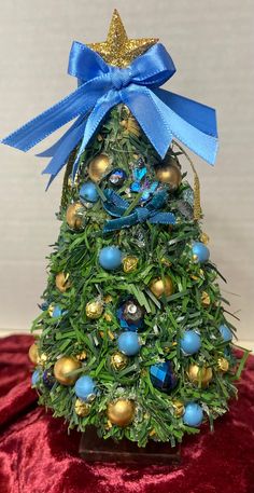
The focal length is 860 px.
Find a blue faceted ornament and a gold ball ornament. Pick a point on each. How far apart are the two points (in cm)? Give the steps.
Blue faceted ornament: at (163, 377), depth ≈ 41.8 cm
Gold ball ornament: at (121, 412), depth ≈ 41.3 cm
Offset across the image ≈ 2.6 cm
Depth offset = 41.8 − 41.3 = 0.5 cm
Total distance = √(offset across the image² + depth offset²) = √(2.6² + 0.5²) = 2.6 cm
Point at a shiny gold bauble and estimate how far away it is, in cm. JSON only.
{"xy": [66, 370], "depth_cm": 42.7}
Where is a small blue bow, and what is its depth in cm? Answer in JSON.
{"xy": [138, 211], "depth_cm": 41.6}
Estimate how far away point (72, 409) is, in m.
0.432
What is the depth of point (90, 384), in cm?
42.0
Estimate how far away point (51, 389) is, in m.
0.446
